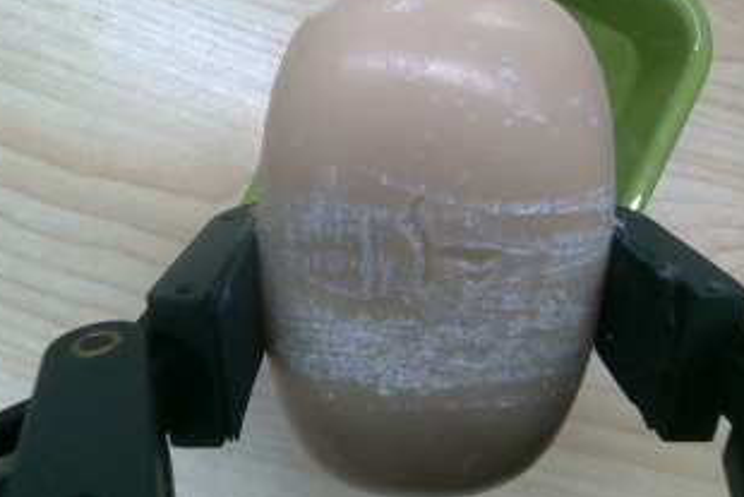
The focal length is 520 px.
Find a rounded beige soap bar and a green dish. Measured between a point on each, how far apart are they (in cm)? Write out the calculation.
Rounded beige soap bar: pixel (435, 205), depth ≈ 6.4 cm
Green dish: pixel (634, 8), depth ≈ 13.6 cm
Gap in the image plane ≈ 7.9 cm
Depth gap = 13.6 − 6.4 = 7.2 cm
Total distance = √(gap in the image plane² + depth gap²) = √(7.9² + 7.2²) = 10.7 cm
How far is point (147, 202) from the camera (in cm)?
15.9
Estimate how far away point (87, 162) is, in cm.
15.9
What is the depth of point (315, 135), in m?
0.065
